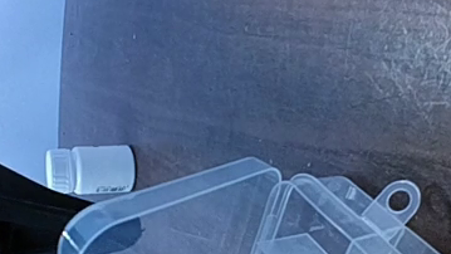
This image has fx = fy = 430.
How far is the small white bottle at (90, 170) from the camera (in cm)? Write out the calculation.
Physical size ≈ 5.9 cm
Opposite edges: (47, 170), (135, 170)
Size in pixels = 135 - 47 = 88 px
Depth = focal length · physical size / size in pixels = 430 · 5.9 / 88 = 28.8 cm
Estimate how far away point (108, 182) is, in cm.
27.7
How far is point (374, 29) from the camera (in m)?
0.106
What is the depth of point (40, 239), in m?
0.159
